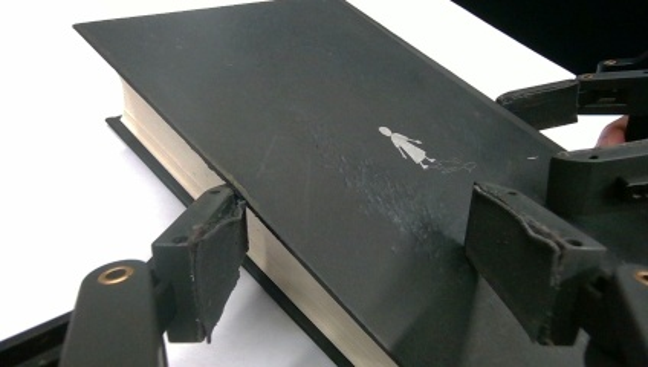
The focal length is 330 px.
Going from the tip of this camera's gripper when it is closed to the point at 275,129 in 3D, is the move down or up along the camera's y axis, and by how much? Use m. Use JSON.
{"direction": "up", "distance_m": 0.027}

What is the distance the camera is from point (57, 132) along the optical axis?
0.438 ft

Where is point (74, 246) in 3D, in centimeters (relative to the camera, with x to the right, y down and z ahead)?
(-8.2, 2.1, 10.8)

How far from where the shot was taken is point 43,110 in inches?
5.43

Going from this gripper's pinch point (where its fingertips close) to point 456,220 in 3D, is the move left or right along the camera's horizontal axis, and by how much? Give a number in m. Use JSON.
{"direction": "right", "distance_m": 0.031}

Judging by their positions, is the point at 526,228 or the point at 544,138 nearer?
the point at 526,228

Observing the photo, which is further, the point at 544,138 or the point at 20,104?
the point at 544,138

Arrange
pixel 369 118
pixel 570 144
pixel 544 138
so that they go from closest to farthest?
pixel 369 118 < pixel 544 138 < pixel 570 144

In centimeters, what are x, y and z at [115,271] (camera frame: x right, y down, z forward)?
(-3.9, 1.6, 6.1)

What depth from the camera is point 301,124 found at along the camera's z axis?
117 millimetres

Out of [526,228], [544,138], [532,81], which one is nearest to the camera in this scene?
[526,228]

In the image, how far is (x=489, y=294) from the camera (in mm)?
89

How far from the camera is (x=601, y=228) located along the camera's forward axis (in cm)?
12.1

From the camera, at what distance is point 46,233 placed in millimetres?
109

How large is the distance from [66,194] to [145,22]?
0.08 meters

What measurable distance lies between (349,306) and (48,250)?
0.10m

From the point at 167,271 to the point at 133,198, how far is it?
77mm

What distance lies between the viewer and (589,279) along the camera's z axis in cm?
6.1

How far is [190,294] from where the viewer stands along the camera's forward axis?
0.208ft

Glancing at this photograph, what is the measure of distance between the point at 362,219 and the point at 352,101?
61mm

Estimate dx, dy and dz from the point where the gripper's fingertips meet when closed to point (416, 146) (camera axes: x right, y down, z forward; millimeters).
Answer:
(25, -22, 12)

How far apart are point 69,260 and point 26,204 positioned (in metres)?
0.03

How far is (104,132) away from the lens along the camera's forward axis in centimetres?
14.0

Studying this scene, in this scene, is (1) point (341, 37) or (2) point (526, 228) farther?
(1) point (341, 37)

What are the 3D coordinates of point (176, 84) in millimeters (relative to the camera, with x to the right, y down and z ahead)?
(-55, -37, 122)

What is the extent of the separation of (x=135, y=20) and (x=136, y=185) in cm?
7.3

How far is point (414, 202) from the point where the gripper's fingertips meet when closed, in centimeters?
2.1
